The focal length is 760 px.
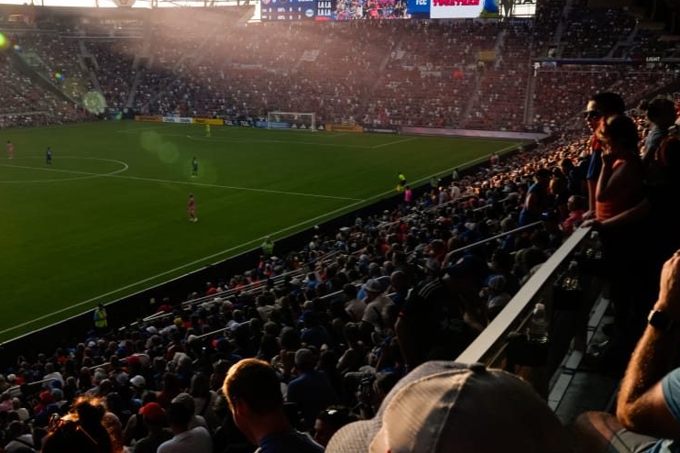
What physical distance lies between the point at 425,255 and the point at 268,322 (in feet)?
9.97

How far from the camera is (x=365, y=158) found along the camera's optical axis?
49.1 meters

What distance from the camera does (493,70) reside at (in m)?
75.4

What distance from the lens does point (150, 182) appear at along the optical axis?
39012mm

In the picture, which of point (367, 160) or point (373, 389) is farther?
point (367, 160)

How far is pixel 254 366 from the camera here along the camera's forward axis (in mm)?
4122

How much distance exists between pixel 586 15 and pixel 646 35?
8.46 m

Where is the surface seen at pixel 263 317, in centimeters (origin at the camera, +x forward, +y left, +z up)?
(1288, 131, -155)

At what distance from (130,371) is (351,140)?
48616 mm

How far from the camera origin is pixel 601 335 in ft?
19.6

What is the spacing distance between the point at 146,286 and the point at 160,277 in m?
1.04

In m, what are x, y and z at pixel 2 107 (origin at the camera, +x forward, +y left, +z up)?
(68.42, 31.56, 11.12)

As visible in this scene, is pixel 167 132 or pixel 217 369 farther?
pixel 167 132

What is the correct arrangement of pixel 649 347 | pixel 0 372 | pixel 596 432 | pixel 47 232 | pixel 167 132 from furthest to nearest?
pixel 167 132 > pixel 47 232 > pixel 0 372 > pixel 596 432 > pixel 649 347

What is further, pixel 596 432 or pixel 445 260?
pixel 445 260

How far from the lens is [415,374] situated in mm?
1816

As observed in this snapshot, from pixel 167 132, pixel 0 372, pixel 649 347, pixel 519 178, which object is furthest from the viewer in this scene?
pixel 167 132

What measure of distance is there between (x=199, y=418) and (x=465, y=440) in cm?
622

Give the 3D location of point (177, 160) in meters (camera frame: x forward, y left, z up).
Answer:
(47.14, 10.27, 4.19)

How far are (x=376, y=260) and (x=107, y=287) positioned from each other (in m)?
10.3

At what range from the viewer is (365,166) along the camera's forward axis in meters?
45.4

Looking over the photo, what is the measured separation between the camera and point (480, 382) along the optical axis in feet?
5.35

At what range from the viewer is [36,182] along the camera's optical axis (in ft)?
126
